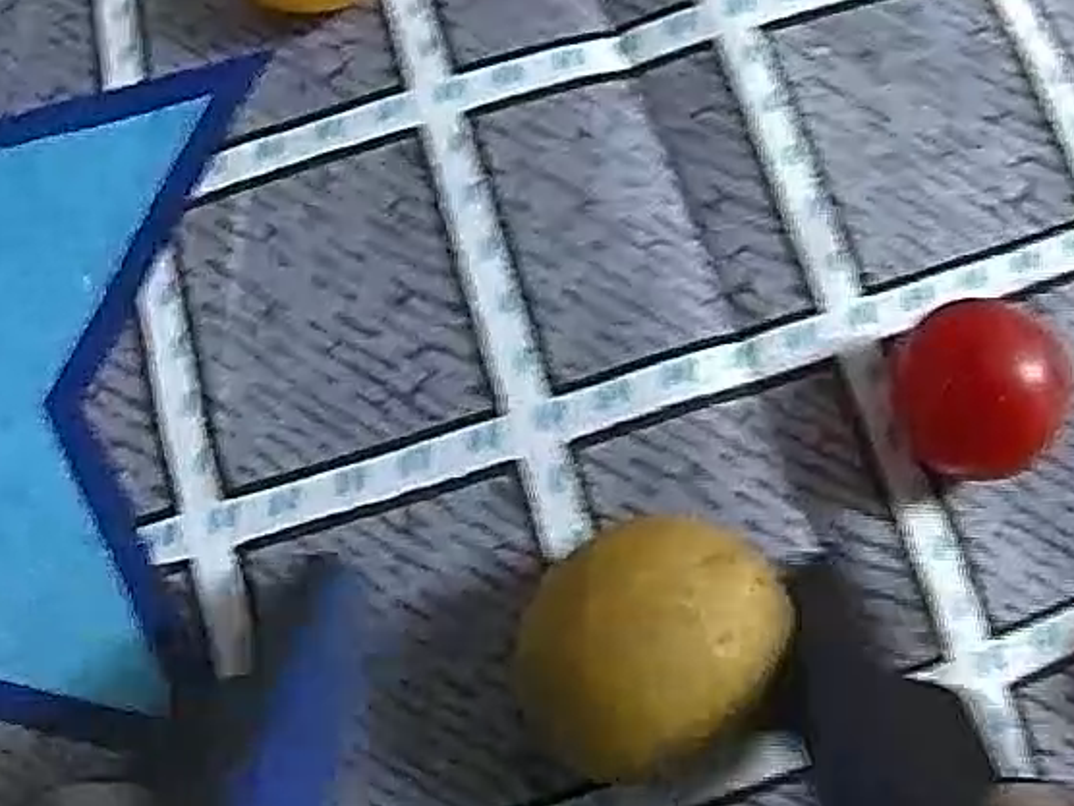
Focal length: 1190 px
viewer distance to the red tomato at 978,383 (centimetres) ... 11.9
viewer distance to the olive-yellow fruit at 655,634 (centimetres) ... 10.4
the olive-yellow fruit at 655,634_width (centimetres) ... 2.7
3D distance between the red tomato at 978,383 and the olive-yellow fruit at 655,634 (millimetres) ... 43
